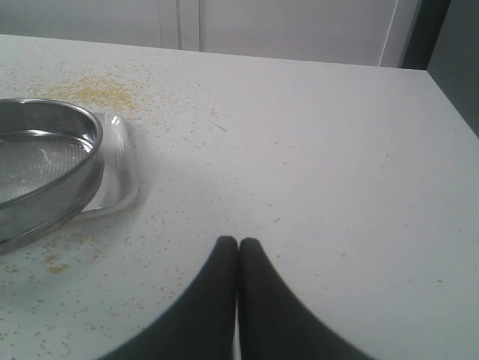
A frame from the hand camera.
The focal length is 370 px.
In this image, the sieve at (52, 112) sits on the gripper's left.
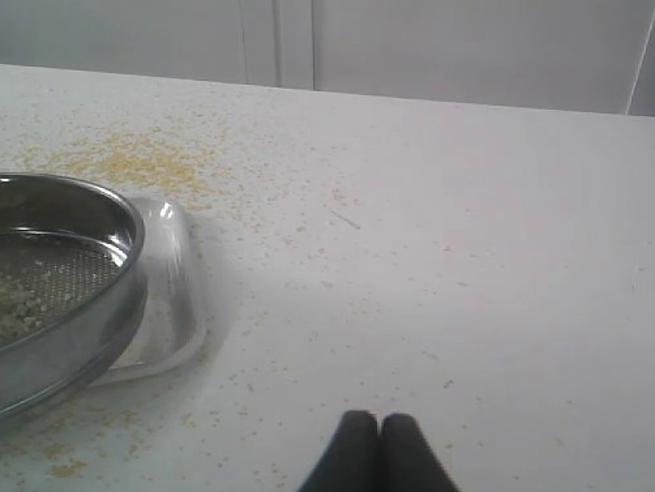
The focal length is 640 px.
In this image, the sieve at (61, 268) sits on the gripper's left.
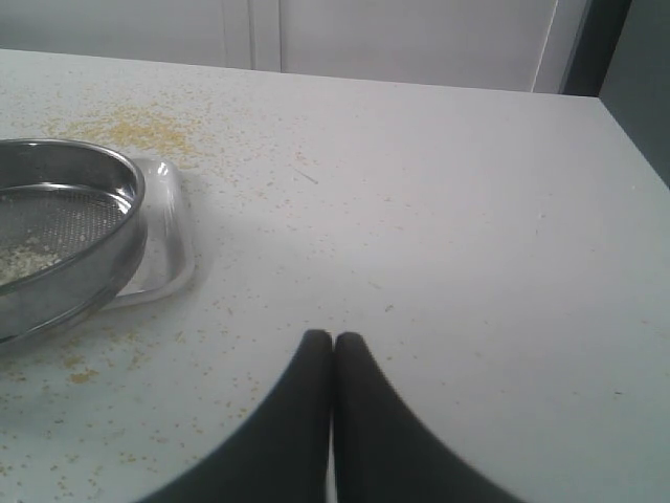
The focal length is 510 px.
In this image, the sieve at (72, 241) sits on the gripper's left.
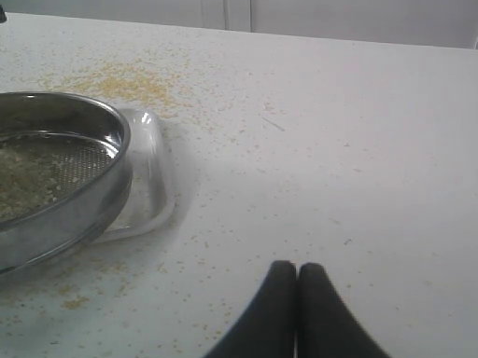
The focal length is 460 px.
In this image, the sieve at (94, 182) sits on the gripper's left.
